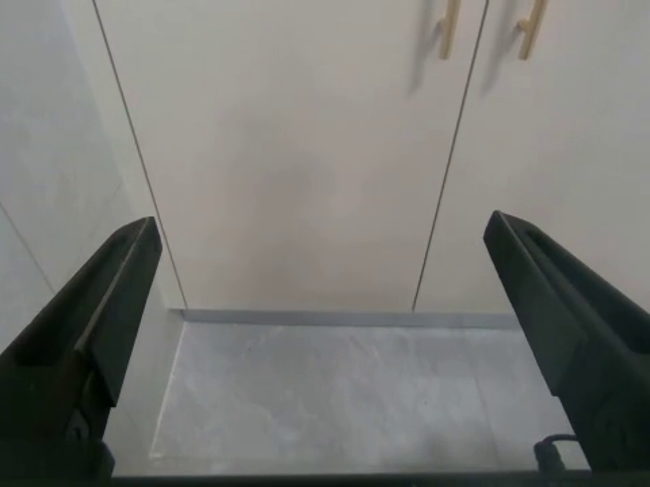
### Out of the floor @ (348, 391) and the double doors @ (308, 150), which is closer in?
The double doors is closest.

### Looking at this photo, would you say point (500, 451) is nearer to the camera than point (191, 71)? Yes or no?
no

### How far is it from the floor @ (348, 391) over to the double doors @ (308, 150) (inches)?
I get 16 inches.

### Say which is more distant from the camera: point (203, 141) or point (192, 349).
It's point (192, 349).

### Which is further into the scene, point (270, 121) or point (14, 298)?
Point (270, 121) is deeper.

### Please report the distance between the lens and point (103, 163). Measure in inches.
Around 19 inches.

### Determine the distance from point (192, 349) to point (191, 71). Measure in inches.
Somewhere around 19 inches.

